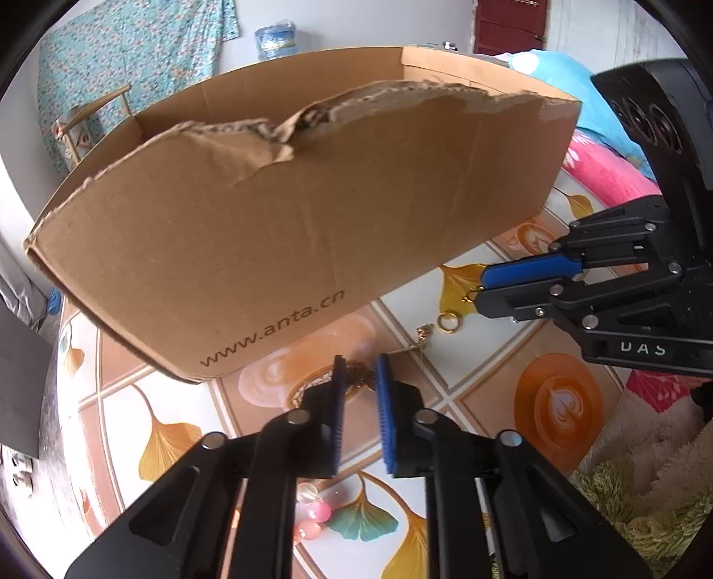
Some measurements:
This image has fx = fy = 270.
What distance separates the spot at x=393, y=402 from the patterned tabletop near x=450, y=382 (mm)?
49 millimeters.
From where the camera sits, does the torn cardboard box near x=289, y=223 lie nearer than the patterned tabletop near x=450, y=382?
Yes.
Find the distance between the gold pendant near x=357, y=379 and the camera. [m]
0.13 meters.
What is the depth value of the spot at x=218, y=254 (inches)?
3 inches.
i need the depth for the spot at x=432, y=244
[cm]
14 centimeters.
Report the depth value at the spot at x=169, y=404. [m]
0.12 meters.
